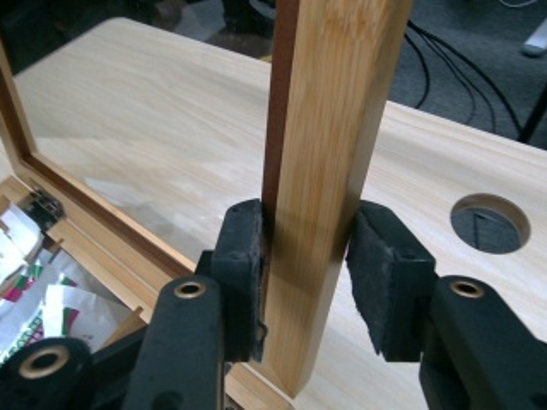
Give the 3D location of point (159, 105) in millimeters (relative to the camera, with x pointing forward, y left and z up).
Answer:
(391, 120, 106)

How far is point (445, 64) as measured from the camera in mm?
1362

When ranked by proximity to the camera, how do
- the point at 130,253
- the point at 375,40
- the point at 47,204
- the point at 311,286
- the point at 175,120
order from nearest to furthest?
the point at 375,40 < the point at 311,286 < the point at 130,253 < the point at 47,204 < the point at 175,120

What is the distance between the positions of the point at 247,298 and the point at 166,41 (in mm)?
476

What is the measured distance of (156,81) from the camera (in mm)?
420

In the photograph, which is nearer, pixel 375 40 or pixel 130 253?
pixel 375 40

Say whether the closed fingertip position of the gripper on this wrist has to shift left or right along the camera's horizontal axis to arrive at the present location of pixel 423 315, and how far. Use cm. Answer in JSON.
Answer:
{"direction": "right", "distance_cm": 2.2}

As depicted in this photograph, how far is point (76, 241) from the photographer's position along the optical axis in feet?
0.655

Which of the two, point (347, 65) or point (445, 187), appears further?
point (445, 187)

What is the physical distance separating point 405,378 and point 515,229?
0.450ft

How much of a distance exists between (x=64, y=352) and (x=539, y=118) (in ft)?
3.110

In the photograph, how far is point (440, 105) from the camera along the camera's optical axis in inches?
48.97

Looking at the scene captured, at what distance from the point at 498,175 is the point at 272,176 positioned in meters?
0.252

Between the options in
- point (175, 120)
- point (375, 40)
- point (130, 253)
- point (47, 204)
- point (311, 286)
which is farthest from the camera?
point (175, 120)

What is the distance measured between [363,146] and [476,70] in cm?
149.3

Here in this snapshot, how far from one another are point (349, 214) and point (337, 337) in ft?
0.509

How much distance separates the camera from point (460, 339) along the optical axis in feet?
0.192

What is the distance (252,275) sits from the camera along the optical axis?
73 millimetres

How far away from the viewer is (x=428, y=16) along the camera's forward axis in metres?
1.558

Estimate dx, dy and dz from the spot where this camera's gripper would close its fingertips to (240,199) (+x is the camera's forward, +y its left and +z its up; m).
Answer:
(0.187, 0.035, 0.013)

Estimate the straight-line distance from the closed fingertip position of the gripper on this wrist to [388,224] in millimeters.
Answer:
31

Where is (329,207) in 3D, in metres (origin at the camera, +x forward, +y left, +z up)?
(0.086, -0.013, -0.001)

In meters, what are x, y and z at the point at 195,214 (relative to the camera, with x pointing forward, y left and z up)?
(0.296, 0.062, -0.008)

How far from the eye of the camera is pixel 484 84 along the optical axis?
126.6 cm

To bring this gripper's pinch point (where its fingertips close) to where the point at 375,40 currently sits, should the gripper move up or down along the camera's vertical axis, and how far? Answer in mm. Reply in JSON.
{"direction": "up", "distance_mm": 38}

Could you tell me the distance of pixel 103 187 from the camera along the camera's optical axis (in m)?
0.329

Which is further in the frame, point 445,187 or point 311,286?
point 445,187
